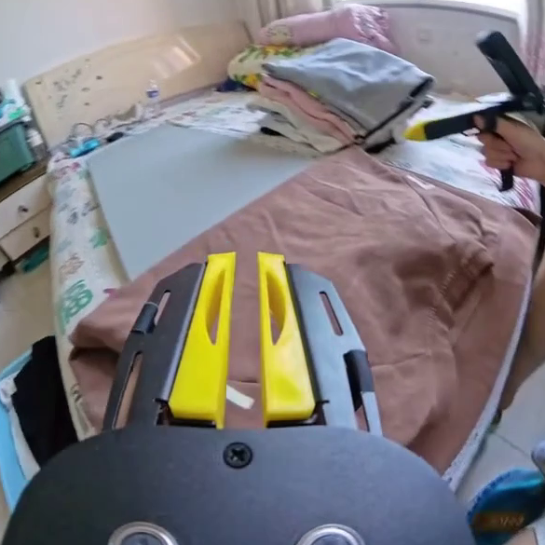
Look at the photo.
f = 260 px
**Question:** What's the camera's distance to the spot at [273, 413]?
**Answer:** approximately 6.4 centimetres

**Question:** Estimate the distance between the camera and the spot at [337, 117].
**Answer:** approximately 54.1 centimetres

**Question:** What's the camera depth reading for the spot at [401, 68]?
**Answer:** approximately 50.3 centimetres

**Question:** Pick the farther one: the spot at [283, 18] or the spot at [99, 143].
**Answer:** the spot at [283, 18]

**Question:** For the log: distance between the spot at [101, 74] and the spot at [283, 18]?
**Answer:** approximately 145.2 centimetres

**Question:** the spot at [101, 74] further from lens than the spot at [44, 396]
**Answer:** yes

